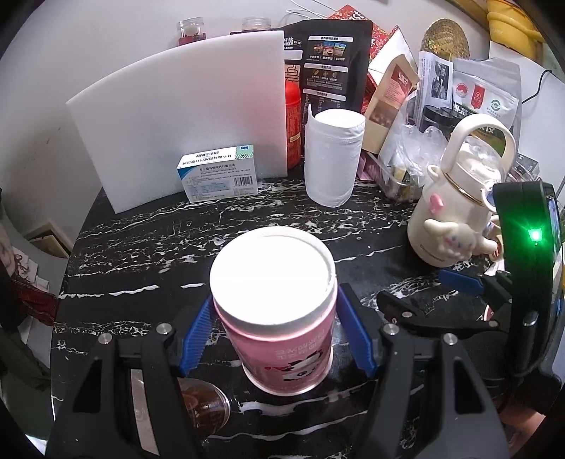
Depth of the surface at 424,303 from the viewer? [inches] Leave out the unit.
8.5

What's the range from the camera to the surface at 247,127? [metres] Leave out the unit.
0.310

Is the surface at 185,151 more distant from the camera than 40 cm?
no

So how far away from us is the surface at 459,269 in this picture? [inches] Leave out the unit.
9.4

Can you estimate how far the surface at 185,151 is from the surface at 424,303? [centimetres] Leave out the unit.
41.9

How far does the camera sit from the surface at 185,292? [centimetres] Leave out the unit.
24.7

